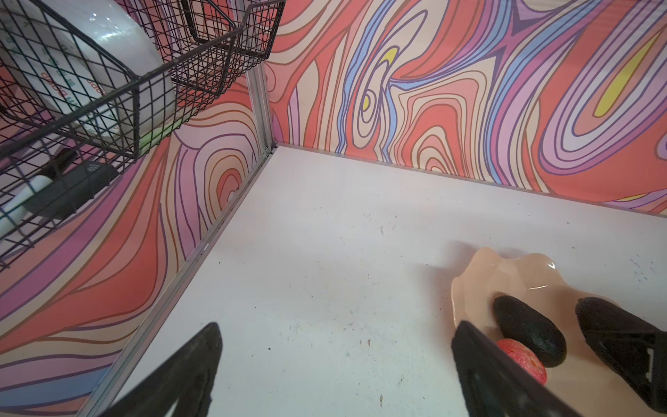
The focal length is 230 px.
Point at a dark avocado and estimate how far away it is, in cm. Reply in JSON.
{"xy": [524, 325], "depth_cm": 32.5}
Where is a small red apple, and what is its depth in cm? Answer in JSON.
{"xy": [522, 355], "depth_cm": 29.5}
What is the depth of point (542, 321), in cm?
32.4
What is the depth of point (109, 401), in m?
0.304
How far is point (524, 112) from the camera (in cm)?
51.2
